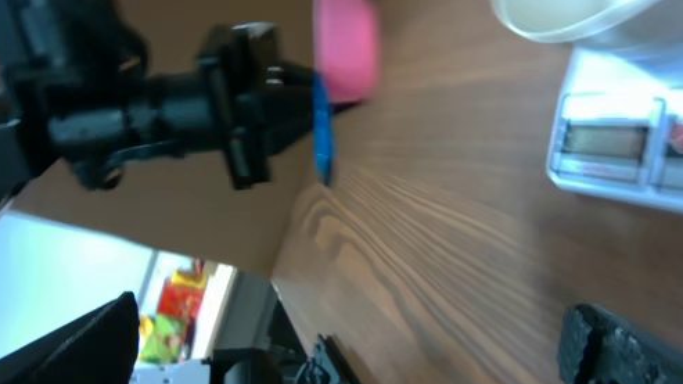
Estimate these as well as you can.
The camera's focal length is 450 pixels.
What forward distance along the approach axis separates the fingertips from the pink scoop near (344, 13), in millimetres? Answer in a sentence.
The approach depth from the fingertips to the pink scoop near (344, 13) is about 208 millimetres.

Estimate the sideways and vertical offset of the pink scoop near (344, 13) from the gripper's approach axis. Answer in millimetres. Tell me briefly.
Shift 9 millimetres left and 39 millimetres up.

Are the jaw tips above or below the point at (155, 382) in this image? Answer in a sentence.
The jaw tips appear above the point at (155, 382) in the image.

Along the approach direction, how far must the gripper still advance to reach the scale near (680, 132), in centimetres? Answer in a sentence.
In the pointing direction, the distance still to close between the jaws and the scale near (680, 132) is 15.1 centimetres.

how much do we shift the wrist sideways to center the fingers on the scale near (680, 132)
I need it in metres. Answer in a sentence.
Laterally, the scale near (680, 132) lies away from the gripper tips by 0.171 metres right.

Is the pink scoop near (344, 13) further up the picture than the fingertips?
Yes.

